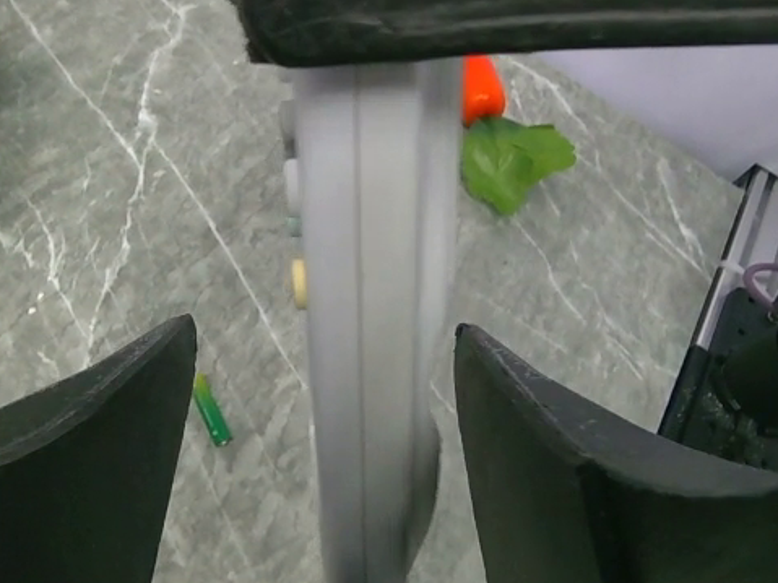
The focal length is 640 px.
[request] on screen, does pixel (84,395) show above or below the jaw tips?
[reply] below
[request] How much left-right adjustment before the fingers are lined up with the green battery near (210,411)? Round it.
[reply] left: 7 cm
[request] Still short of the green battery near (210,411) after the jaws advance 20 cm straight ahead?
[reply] no
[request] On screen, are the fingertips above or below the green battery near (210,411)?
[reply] above
